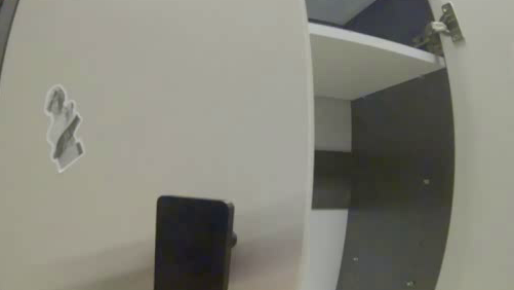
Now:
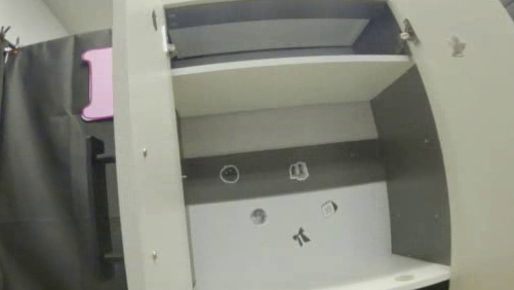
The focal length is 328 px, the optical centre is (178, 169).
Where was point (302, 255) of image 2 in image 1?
hidden
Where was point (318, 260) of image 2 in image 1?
out of view
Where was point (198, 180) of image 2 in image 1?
hidden
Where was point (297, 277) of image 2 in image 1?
out of view
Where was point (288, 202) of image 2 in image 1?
hidden
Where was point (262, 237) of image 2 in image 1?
hidden
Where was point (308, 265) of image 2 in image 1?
out of view
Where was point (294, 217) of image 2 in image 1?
hidden
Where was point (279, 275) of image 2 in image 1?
out of view
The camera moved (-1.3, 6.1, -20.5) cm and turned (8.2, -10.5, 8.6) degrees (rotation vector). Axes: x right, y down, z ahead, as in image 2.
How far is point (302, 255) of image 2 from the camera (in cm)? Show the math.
Match in image 1: hidden, so can't triangulate
Estimated depth ≈ 70.9 cm
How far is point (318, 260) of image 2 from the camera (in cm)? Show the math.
Match in image 1: out of view, so can't triangulate
Estimated depth ≈ 70.4 cm
